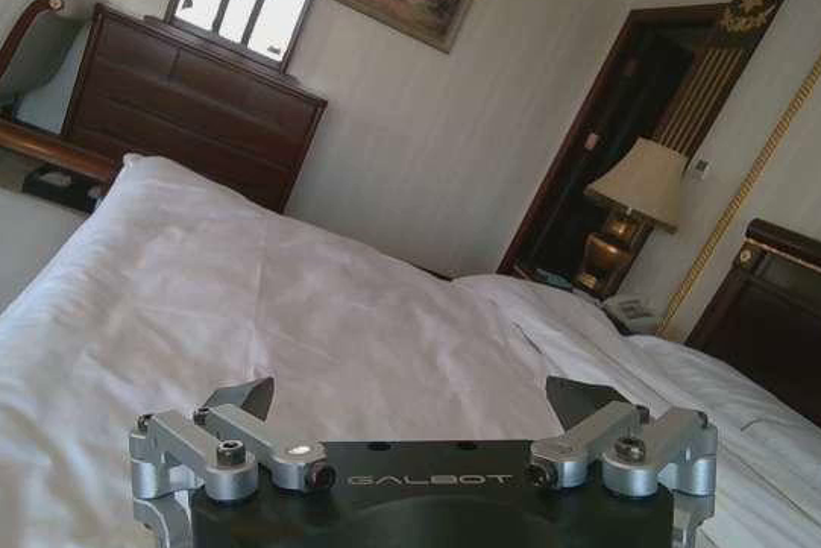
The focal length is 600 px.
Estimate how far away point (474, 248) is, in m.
3.956
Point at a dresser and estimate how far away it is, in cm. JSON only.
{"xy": [158, 91], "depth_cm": 285.5}
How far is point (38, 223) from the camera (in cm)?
138.3
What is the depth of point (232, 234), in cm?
131.1
